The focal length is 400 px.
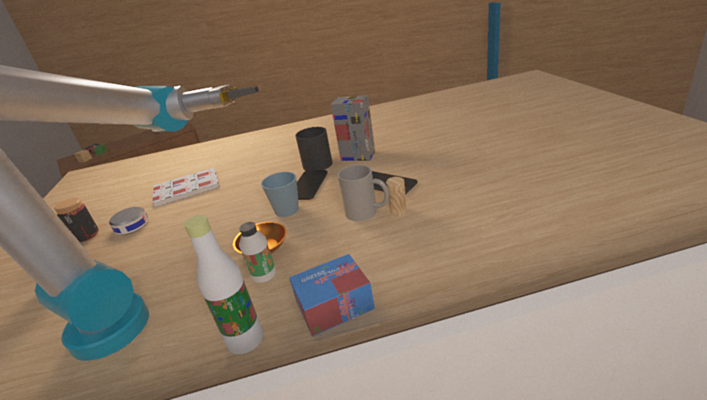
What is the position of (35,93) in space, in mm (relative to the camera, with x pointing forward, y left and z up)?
(578, 462, 154)

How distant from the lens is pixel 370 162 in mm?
1138

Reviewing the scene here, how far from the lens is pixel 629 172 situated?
89.5 centimetres

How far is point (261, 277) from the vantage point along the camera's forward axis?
750 millimetres

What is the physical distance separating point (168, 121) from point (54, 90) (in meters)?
0.290

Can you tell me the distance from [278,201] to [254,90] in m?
0.255

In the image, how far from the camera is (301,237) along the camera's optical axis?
2.845 ft

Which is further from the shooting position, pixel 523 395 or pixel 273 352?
pixel 273 352

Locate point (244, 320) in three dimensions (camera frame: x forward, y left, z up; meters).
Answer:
(0.594, 0.162, -0.180)

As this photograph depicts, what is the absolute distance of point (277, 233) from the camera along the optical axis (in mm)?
869

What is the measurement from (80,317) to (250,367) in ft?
0.882

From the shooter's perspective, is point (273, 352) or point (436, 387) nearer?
point (436, 387)

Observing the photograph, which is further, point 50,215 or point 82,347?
point 82,347

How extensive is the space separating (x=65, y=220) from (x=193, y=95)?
0.435 metres

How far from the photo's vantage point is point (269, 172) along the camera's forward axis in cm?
118.1

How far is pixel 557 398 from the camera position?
481 millimetres

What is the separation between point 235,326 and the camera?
23.19 inches
